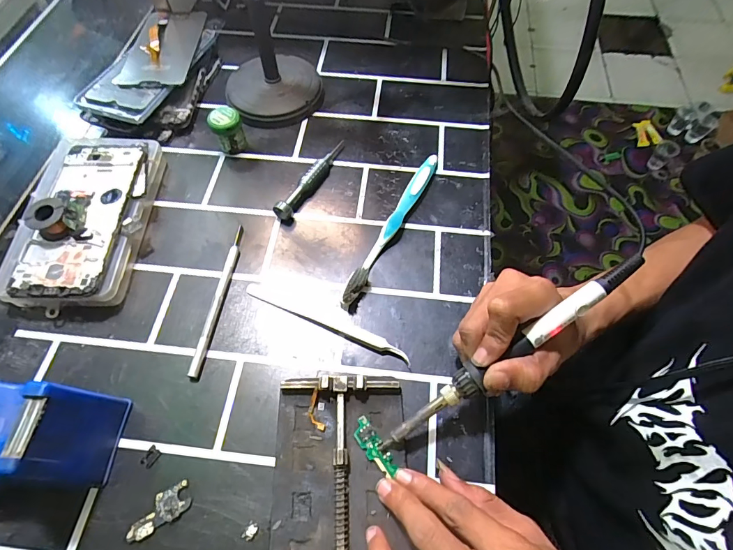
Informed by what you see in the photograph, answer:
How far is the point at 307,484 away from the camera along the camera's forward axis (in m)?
0.270

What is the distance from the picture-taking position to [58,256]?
1.091 ft

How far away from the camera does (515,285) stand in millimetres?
276

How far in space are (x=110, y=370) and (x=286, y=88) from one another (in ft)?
1.058

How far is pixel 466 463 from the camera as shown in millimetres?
284

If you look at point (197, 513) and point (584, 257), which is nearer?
point (197, 513)

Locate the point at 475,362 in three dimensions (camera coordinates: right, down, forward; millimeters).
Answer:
(71, 57, 265)

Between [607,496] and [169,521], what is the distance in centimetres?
31.4

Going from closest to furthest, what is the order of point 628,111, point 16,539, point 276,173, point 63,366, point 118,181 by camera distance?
point 16,539 → point 63,366 → point 118,181 → point 276,173 → point 628,111

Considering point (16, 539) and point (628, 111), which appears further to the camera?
point (628, 111)

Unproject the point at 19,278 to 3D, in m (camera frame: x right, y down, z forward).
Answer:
(-0.277, 0.002, 0.324)

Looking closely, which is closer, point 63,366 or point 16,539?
point 16,539

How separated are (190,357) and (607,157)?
1.645 m

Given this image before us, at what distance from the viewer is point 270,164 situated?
16.66 inches

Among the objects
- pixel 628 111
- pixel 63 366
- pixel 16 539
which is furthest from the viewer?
pixel 628 111

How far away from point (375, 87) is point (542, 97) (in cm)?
140.5

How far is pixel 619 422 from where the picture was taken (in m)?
0.291

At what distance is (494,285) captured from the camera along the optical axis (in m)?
0.290

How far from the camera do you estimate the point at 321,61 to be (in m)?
0.494

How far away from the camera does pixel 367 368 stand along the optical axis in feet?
1.037

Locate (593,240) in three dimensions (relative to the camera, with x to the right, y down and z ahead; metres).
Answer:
(0.736, -0.112, 1.315)

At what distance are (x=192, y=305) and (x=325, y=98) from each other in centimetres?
27.5

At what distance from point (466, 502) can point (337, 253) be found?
0.217 meters
